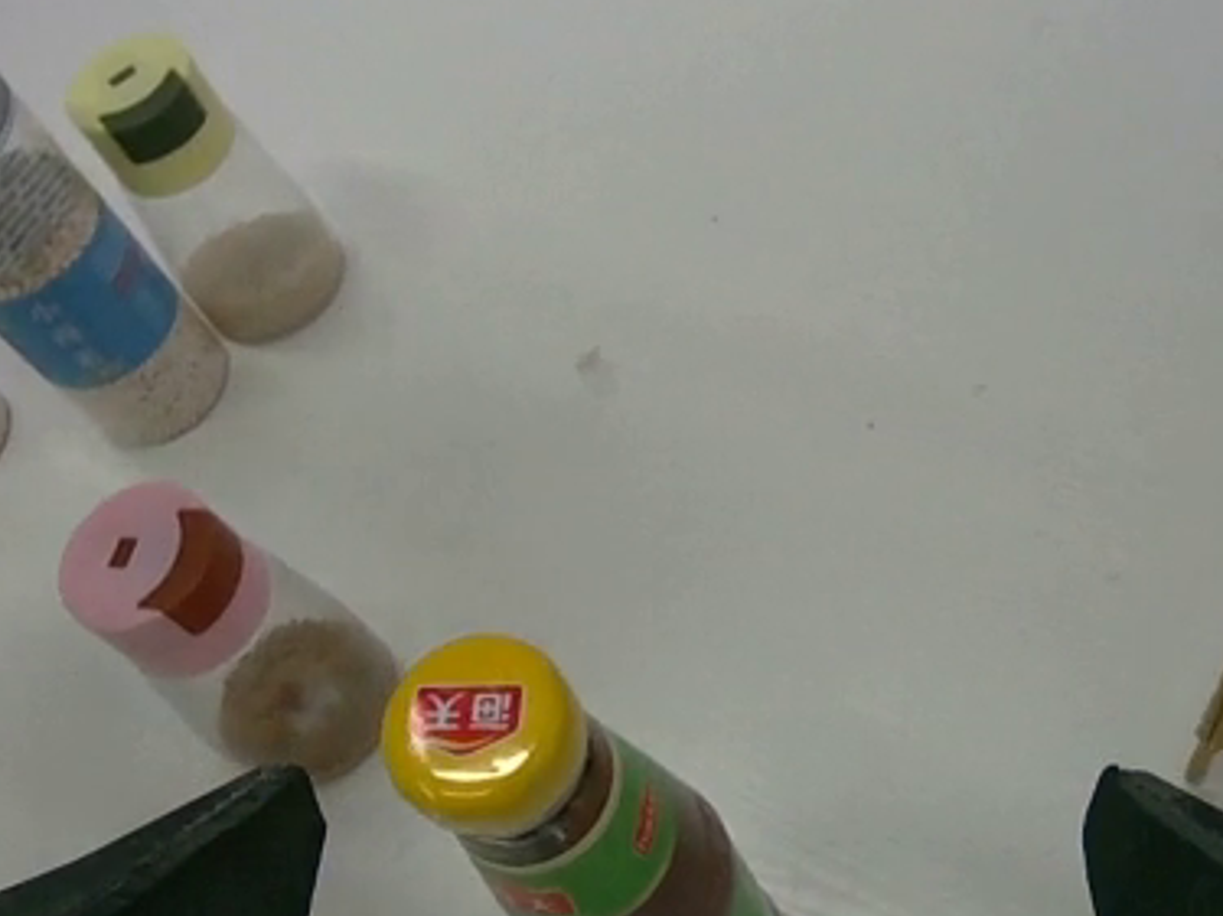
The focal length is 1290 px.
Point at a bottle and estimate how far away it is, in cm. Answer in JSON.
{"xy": [608, 855], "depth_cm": 24.7}
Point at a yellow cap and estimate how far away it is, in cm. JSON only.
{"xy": [484, 735], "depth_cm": 21.7}
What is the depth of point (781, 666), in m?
0.41
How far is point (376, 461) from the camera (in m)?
0.48
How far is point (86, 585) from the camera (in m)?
0.34
